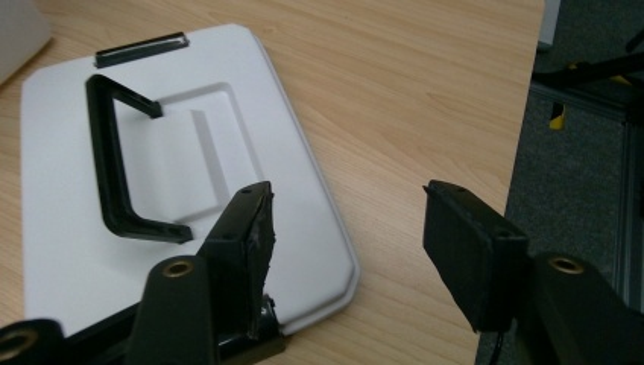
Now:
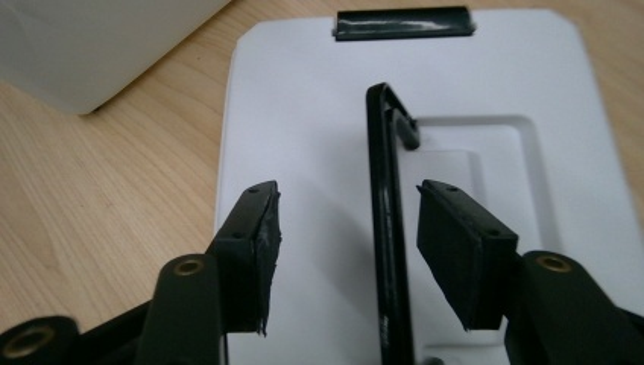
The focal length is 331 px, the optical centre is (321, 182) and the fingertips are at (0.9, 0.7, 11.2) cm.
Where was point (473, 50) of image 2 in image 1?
[188, 54]
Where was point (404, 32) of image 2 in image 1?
[143, 53]
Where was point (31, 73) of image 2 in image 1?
out of view
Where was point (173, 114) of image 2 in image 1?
out of view
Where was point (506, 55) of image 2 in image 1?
[209, 52]
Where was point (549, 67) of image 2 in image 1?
[236, 53]
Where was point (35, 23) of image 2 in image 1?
out of view
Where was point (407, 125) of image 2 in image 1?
[139, 101]
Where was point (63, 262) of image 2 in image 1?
out of view
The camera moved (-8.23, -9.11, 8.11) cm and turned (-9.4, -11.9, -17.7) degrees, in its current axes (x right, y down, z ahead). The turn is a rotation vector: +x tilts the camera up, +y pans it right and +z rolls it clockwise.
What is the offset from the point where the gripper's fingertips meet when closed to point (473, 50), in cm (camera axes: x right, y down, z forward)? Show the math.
In image 1: (188, 54)
Lens distortion: small
Without the rotation = (188, 54) rotated by (9.4, 11.9, 17.7) degrees = (308, -31)
Disparity in x = 308 - 473 = -165 px
Pixels from centre = 308 - 321 = -13 px
Depth = (focal length × move right - pixels from centre × move ahead) / disparity = (331 × (-8.23) - (-13) × 8.11) / (-165) = (-2724.13 - (-105.43)) / (-165) = -2618.7 / (-165) = 15.9 cm
Right of the camera = (x - centre x) × depth / focal length = (473 - 321) × 15.9 / 331 = 7.3 cm
Down from the camera = (y - centre y) × depth / focal length = (50 - 182) × 15.9 / 331 = -6.3 cm
Offset = (right, down, depth) - fingertips = (7.3, -6.3, 15.9) - (0.9, 0.7, 11.2) = (6.4, -7.0, 4.7) cm
Is that point where the fingertips would close? no
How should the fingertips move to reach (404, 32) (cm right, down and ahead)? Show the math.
In image 1: (143, 53)
Lens distortion: small
Without the rotation = (143, 53) rotated by (9.4, 11.9, 17.7) degrees = (266, -41)
Disparity in x = 266 - 404 = -138 px
Pixels from centre = 266 - 321 = -55 px
Depth = (focal length × move right - pixels from centre × move ahead) / disparity = (331 × (-8.23) - (-55) × 8.11) / (-138) = (-2724.13 - (-446.05)) / (-138) = -2278.08 / (-138) = 16.5 cm
Right of the camera = (x - centre x) × depth / focal length = (404 - 321) × 16.5 / 331 = 4.1 cm
Down from the camera = (y - centre y) × depth / focal length = (32 - 182) × 16.5 / 331 = -7.5 cm
Offset = (right, down, depth) - fingertips = (4.1, -7.5, 16.5) - (0.9, 0.7, 11.2) = (3.2, -8.2, 5.3) cm
Is that point where the fingertips would close? no
